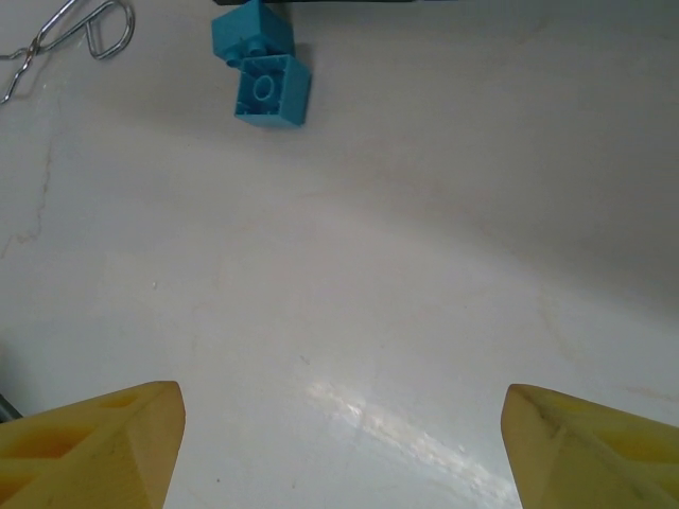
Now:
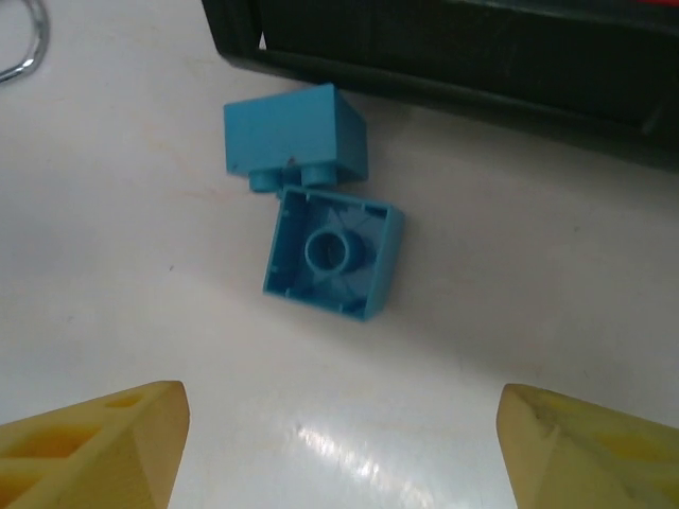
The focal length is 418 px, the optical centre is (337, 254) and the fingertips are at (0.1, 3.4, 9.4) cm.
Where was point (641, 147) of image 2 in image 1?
out of view
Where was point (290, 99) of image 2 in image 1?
[239, 9]
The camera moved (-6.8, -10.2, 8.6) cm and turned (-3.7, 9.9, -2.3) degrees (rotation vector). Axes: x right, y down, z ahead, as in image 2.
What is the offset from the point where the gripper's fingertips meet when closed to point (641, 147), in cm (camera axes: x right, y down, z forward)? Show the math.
Match in image 1: out of view, so can't triangulate
Estimated depth ≈ 8.3 cm
Right of the camera = (x - centre x) * depth / focal length = (641 - 337) * 8.3 / 418 = 6.0 cm
Down from the camera = (y - centre y) * depth / focal length = (147 - 254) * 8.3 / 418 = -2.1 cm
From the fingertips = (right, down, depth) - fingertips = (6.0, -2.1, 8.3) - (0.1, 3.4, 9.4) = (5.9, -5.5, -1.1) cm
Between the fingers? no
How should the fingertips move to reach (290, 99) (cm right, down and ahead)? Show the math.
Match in image 1: (239, 9)
Lens distortion: small
With the camera's turn undone = (239, 9) rotated by (3.7, -9.9, 2.3) degrees = (164, -50)
Disparity in y = -50 - 99 = -149 px
Pixels from centre = -50 - 254 = -304 px
Depth = (focal length * move down - pixels from centre * move ahead) / disparity = (418 * (-10.2) - (-304) * 8.6) / (-149) = (-4263.6 - (-2614.4)) / (-149) = -1649.2 / (-149) = 11.1 cm
Right of the camera = (x - centre x) * depth / focal length = (290 - 337) * 11.1 / 418 = -1.2 cm
Down from the camera = (y - centre y) * depth / focal length = (99 - 254) * 11.1 / 418 = -4.1 cm
From the fingertips = (right, down, depth) - fingertips = (-1.2, -4.1, 11.1) - (0.1, 3.4, 9.4) = (-1.3, -7.5, 1.7) cm
Between the fingers? no
